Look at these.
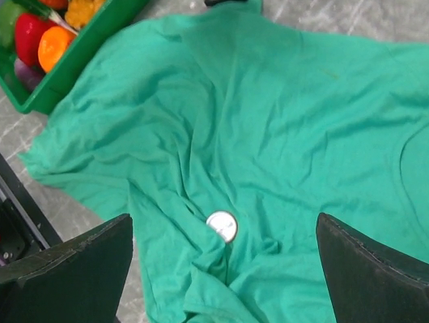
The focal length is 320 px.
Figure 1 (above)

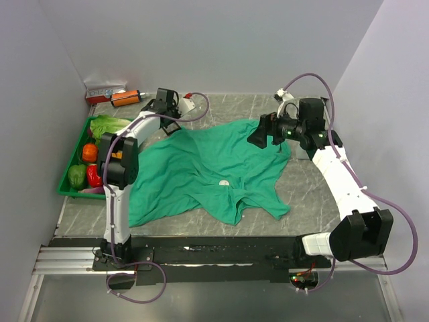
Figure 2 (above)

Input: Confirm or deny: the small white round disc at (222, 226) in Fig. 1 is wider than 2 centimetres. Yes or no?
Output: Yes
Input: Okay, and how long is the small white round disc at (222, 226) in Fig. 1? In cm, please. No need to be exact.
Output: 4 centimetres, roughly.
